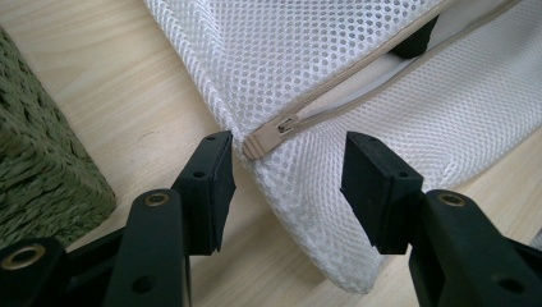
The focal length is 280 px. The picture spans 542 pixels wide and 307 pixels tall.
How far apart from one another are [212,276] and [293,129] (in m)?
0.078

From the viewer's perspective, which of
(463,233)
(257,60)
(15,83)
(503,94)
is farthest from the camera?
(503,94)

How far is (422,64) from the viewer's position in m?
0.184

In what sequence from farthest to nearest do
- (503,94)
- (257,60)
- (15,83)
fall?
(503,94)
(257,60)
(15,83)

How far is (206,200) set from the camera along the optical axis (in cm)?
7.4

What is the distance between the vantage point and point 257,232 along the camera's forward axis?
13.8cm

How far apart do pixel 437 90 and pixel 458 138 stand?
35 millimetres

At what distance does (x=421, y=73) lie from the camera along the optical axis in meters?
0.182

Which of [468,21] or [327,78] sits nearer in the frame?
[327,78]

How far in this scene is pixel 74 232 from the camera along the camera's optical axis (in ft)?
0.395

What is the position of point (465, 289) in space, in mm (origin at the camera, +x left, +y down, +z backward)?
(-35, 24, -49)

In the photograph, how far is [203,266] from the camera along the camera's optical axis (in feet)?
0.423

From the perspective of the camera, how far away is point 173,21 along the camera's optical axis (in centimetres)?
16.0

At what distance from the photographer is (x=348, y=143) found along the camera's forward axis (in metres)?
0.096

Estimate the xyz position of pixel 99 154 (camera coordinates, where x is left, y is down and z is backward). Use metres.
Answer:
(0.088, 0.001, -0.142)

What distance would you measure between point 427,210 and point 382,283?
8.8cm

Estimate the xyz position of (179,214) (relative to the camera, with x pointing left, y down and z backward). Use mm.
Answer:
(21, 15, -66)

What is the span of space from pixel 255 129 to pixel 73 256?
0.248 feet

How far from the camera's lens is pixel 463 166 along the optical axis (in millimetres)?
163

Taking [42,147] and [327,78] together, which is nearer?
[42,147]

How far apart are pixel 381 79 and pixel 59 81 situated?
191 millimetres

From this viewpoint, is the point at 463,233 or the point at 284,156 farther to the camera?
the point at 284,156

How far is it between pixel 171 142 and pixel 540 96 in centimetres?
24.4
